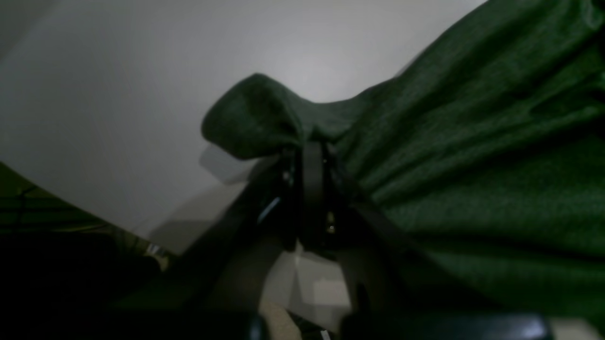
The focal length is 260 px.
point (296, 316) compared to point (457, 318), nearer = point (457, 318)
nearest pick (point (129, 37), point (405, 183)) = point (405, 183)
distance from camera to point (202, 19) = 18.8cm
depth at point (160, 175) = 17.2cm
